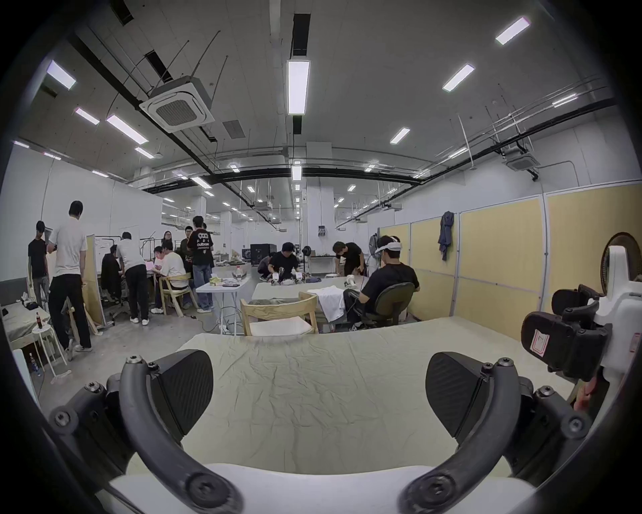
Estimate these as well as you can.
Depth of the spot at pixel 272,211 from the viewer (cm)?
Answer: 750.7 cm
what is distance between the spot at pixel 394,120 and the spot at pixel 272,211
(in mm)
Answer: 5741 mm
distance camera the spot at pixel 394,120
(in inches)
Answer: 191.7 in
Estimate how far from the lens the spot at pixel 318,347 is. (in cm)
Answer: 102.0 cm
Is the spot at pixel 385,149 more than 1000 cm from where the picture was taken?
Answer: no
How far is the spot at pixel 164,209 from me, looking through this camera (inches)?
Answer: 225.0 in
